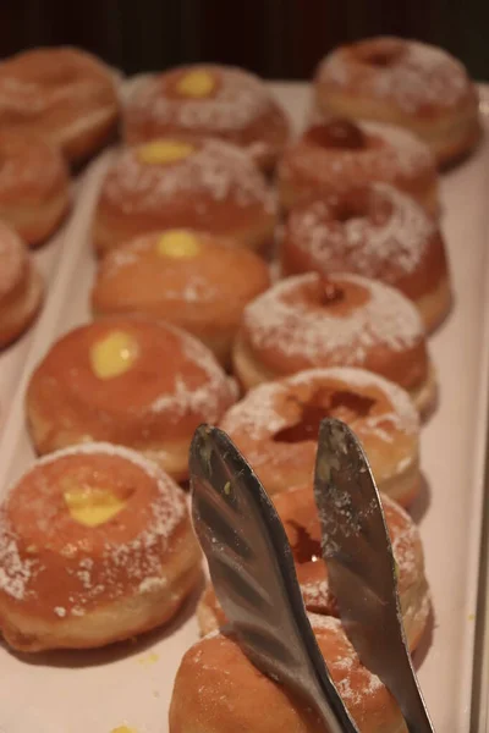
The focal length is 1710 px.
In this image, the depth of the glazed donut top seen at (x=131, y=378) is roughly 0.702 m.
